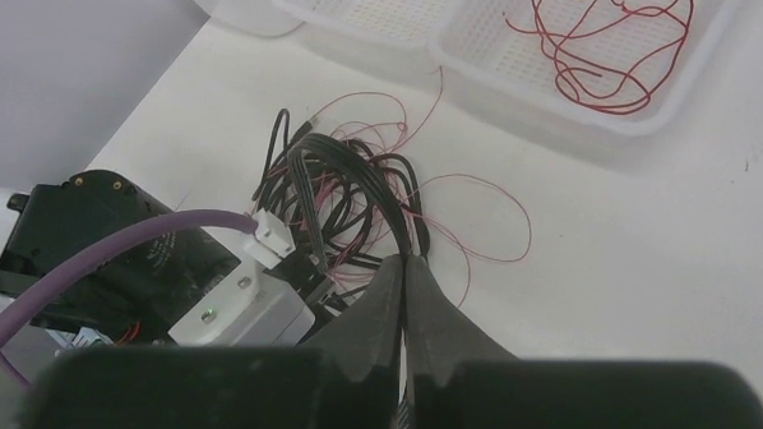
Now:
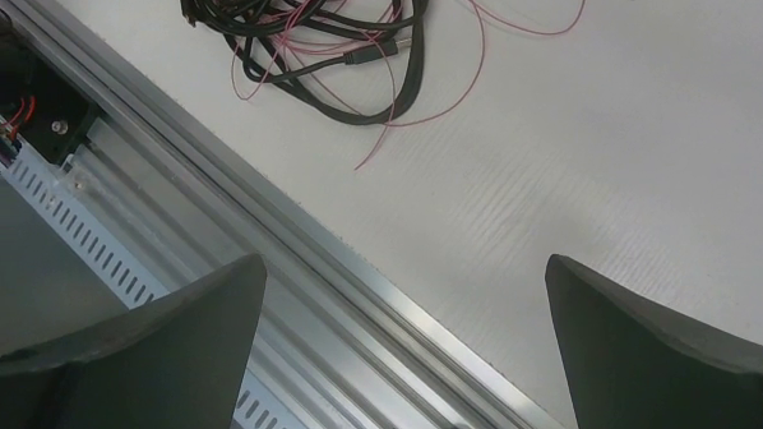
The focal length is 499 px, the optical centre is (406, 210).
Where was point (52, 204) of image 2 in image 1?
hidden
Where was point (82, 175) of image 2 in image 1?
hidden
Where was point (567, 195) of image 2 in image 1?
hidden
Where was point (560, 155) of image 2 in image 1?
[530, 342]
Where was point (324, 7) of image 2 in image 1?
[360, 249]
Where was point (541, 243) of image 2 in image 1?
hidden
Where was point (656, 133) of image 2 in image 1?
[591, 323]
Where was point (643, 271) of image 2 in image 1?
hidden
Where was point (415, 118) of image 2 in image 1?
hidden
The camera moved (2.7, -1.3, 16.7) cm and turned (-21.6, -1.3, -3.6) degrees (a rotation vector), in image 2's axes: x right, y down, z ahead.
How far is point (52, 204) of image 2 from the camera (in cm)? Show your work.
Match in image 1: hidden, so can't triangulate
Depth by eye ≈ 45.8 cm
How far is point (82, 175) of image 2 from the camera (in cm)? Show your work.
Match in image 1: hidden, so can't triangulate
Depth by eye ≈ 45.0 cm
